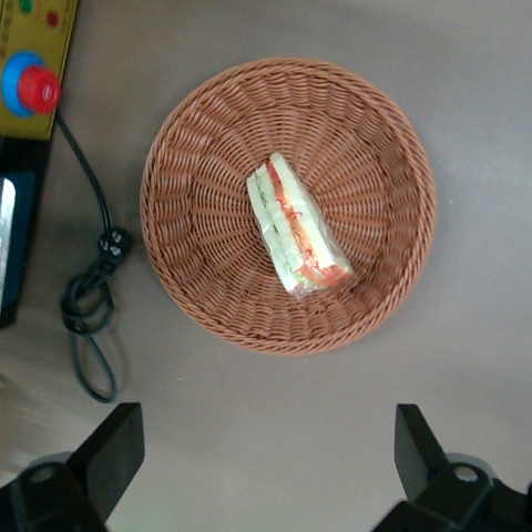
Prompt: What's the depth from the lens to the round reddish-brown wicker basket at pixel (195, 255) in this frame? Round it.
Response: 48 centimetres.

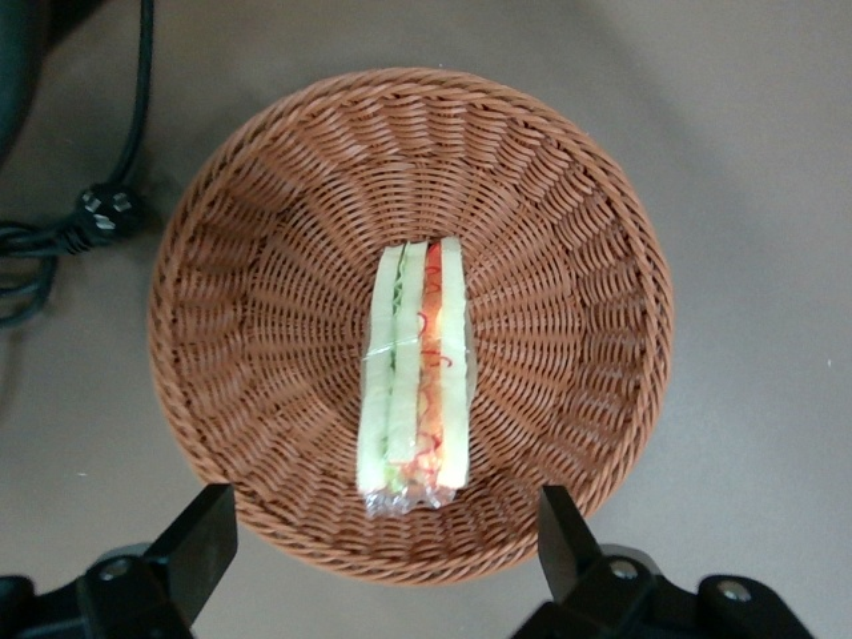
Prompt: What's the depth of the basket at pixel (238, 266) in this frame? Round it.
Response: 32 centimetres.

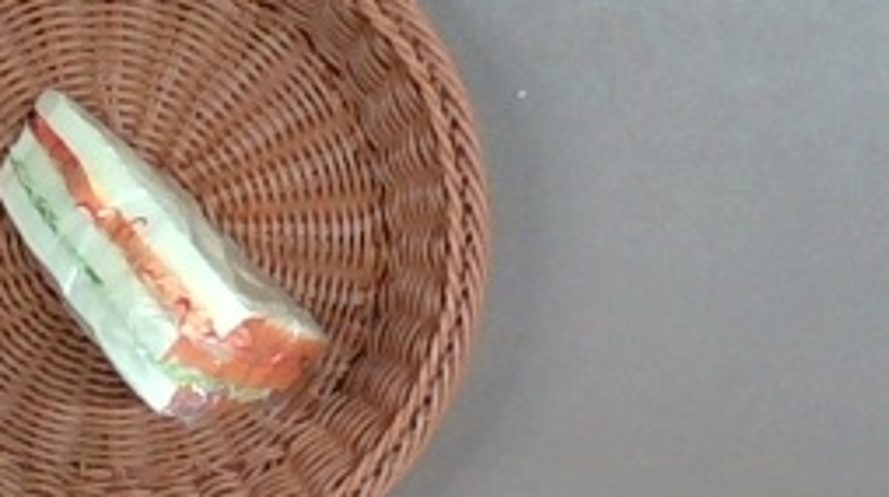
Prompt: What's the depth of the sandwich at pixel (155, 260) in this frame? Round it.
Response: 48 centimetres.

